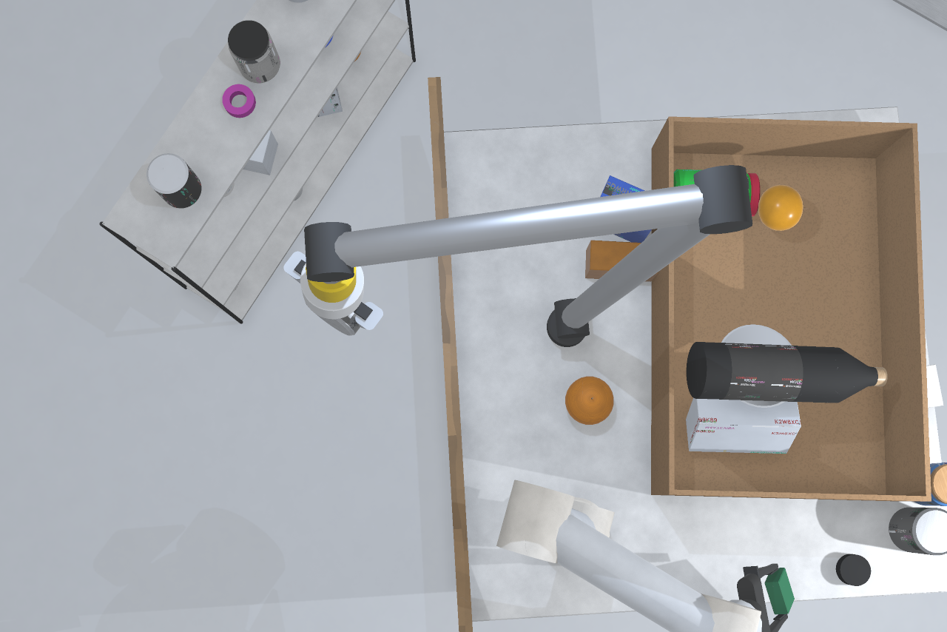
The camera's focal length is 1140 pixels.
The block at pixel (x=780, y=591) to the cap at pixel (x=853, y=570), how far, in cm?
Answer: That's roughly 17 cm.
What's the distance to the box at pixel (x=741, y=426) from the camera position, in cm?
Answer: Somewhere near 181 cm.
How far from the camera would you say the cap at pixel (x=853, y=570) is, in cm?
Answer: It's 187 cm away.
